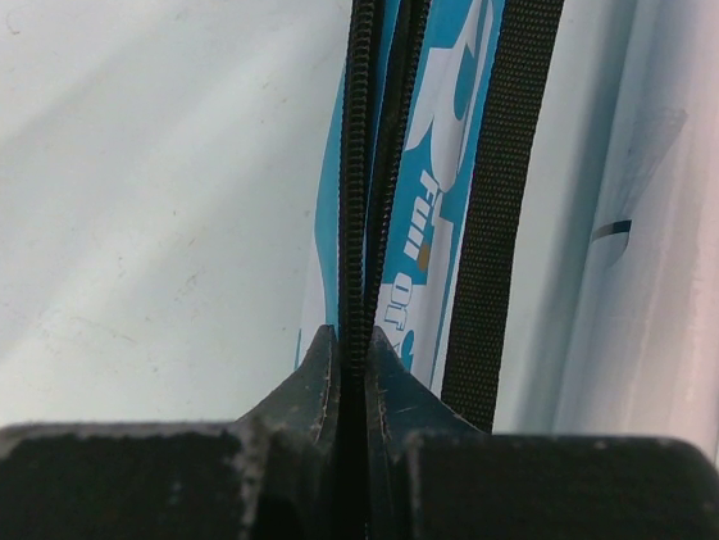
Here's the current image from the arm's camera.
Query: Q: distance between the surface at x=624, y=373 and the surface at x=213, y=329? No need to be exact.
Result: 20 centimetres.
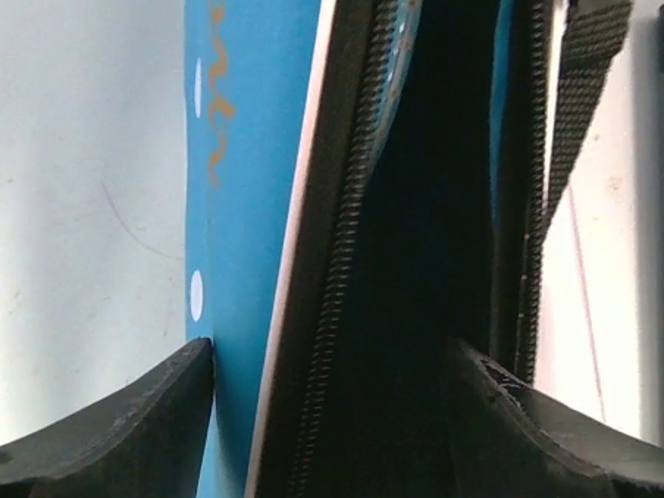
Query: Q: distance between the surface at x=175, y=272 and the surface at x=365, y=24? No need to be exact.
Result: 22 centimetres.
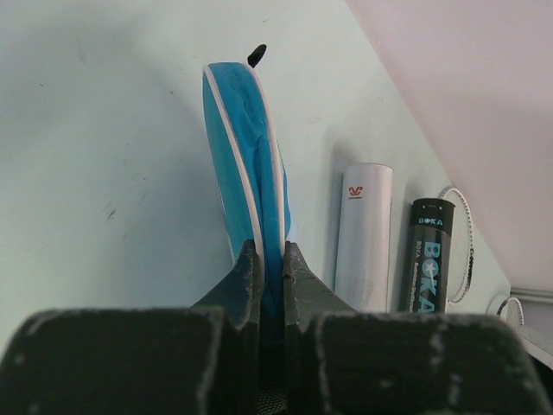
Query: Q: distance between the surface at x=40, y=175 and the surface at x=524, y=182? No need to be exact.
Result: 76 centimetres.
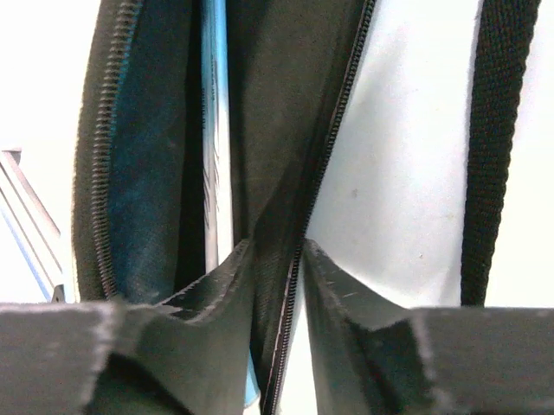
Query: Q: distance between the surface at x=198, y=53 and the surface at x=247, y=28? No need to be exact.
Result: 2 centimetres.
